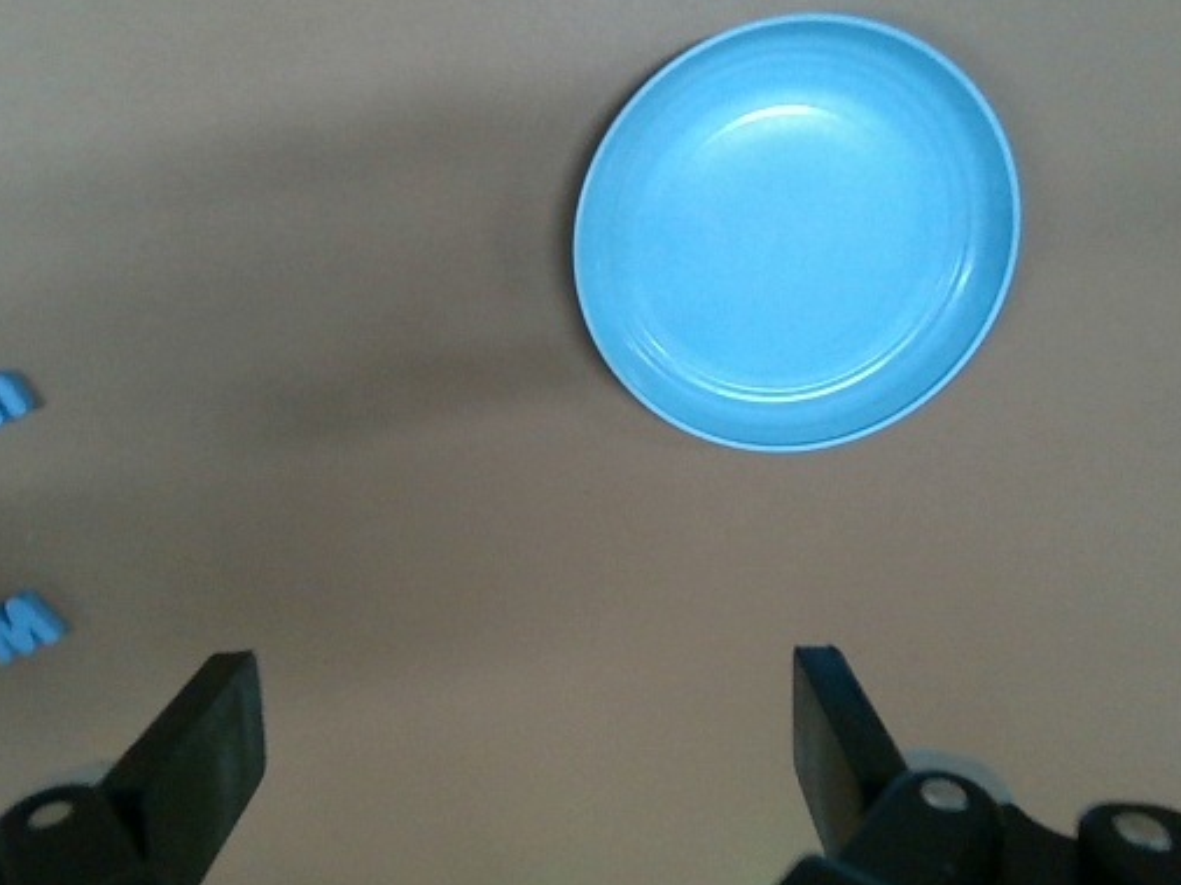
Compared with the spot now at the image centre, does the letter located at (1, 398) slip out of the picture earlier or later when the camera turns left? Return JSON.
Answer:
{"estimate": "later"}
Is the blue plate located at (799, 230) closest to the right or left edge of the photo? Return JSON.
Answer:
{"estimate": "right"}
